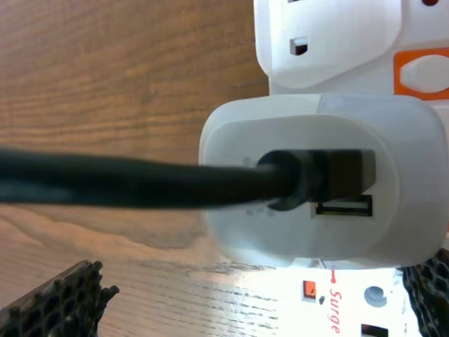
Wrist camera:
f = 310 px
**Question:** Does the white adapter located at (386, 235) lie on the left-hand or right-hand side of the gripper? Format: JSON
**Answer:** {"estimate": "right"}

**Question:** Relative to the hand, does the small white red-marked power strip fall on the left or right? Format: JSON
**Answer:** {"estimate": "right"}

**Question:** Along the approach axis only, how far from the fingertips to the small white red-marked power strip in m? Format: JSON
**Answer:** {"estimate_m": 0.031}

**Question:** which way in the cam pic up or down so the jaws face the white adapter located at (386, 235)
Format: JSON
**Answer:** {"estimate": "up"}

